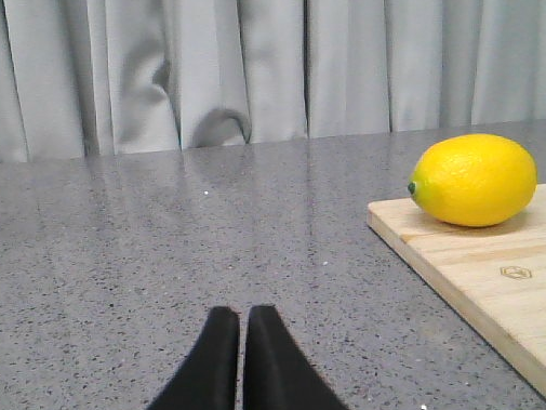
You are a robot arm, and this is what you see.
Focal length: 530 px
<question>How far in the gripper's pointing direction does the lemon lie beyond the fingertips (cm)?</question>
<answer>22.4</answer>
<question>Would you say the lemon is left or right of the gripper?</question>
<answer>right</answer>
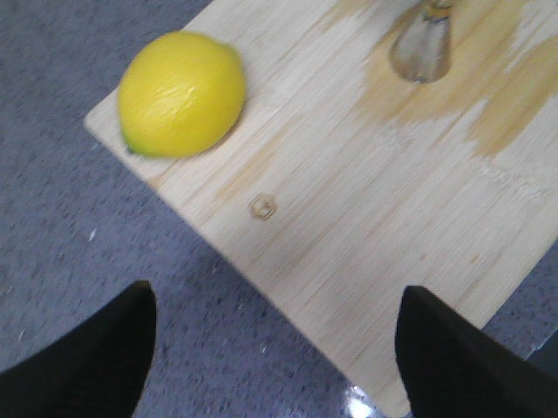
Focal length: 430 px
<question>How far in the gripper's pointing direction does the lemon lie beyond the fingertips (cm)?</question>
<answer>13.8</answer>
<question>Would you say the lemon is left or right of the gripper?</question>
<answer>left</answer>
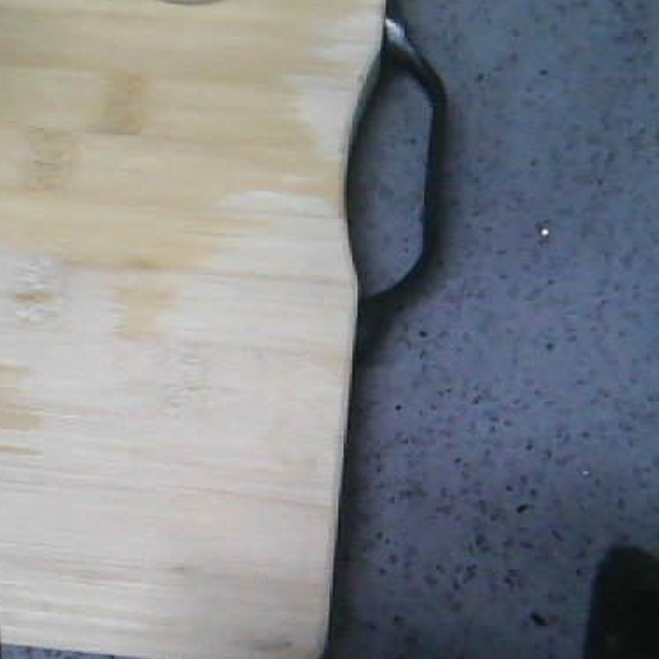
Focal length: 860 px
<question>How far in the gripper's pointing direction does the black handle lie beyond the fingertips (cm)?</question>
<answer>17.8</answer>
<question>Would you say the black handle is left or right of the gripper?</question>
<answer>right</answer>
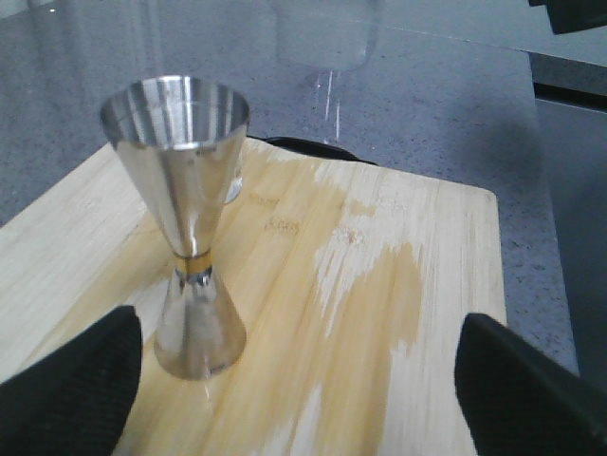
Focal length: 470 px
<question>How far in the gripper's pointing direction does the jigger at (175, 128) lie beyond the fingertips (cm)?</question>
<answer>6.5</answer>
<question>Would you say the jigger is left or right of the gripper?</question>
<answer>left</answer>
